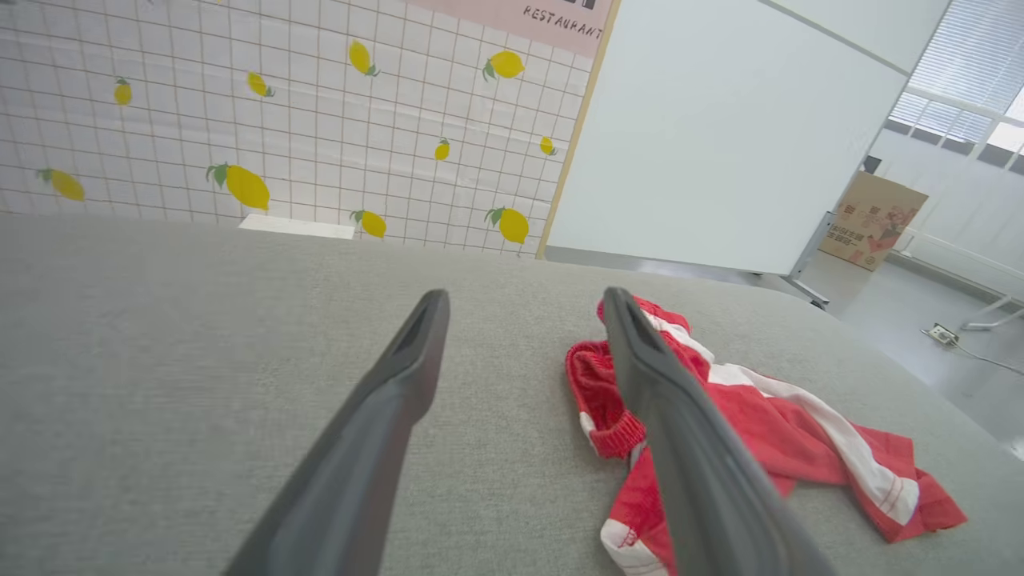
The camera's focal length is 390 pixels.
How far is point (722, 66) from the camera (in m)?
1.03
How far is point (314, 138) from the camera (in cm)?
78.3
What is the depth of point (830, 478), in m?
0.27
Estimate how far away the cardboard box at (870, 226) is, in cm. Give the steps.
True size ≈ 46.6 cm
Opposite edges: (853, 263), (893, 181)
Size in the image = sqrt((893 - 853)^2 + (263 - 181)^2) = 91 px
Depth = focal length * true size / size in the image = 390 * 46.6 / 91 = 199.7 cm
